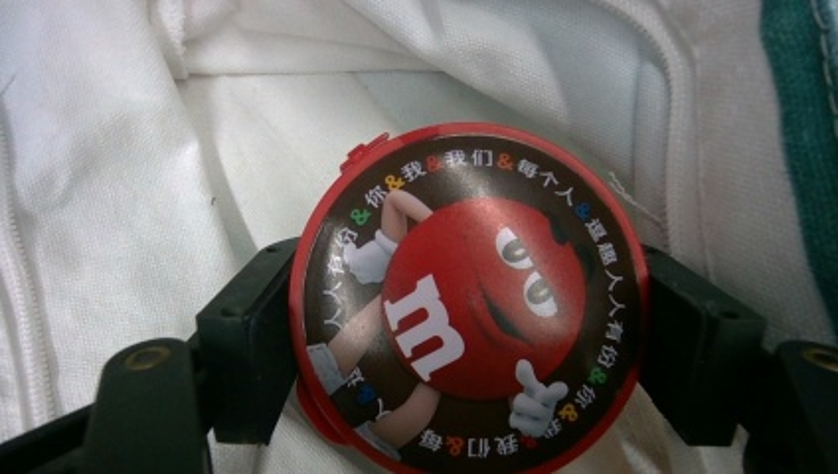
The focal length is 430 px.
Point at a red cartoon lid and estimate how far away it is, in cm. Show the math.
Location: (469, 279)
Edge pixels: (291, 298), (645, 298)
Apparent size = 645 − 291 = 354 px
True size ≈ 5.7 cm
Distance from the camera = focal length × true size ÷ apparent size = 430 × 5.7 ÷ 354 = 6.9 cm
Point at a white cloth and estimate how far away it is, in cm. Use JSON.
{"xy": [190, 109], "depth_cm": 14.7}
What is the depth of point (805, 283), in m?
0.068
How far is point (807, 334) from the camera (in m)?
0.069
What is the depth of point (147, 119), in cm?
13.0
